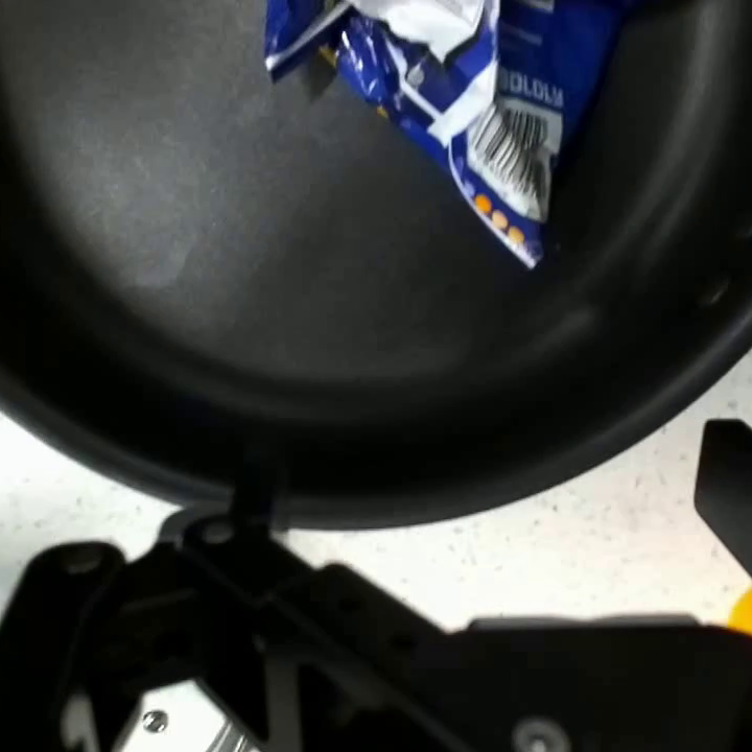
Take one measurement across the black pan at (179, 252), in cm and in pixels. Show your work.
Real size ≈ 13.5 cm
Opposite edges: (345, 87), (345, 525)
Apparent size = 525 - 87 = 438 px
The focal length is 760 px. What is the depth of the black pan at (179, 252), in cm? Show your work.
Distance from the camera = focal length × real size / apparent size = 760 × 13.5 / 438 = 23.4 cm
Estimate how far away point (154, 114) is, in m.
0.247
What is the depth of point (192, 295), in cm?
26.0
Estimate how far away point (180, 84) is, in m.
0.243
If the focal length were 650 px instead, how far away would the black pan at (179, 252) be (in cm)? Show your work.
Distance from the camera = focal length × real size / apparent size = 650 × 13.5 / 438 = 20.0 cm
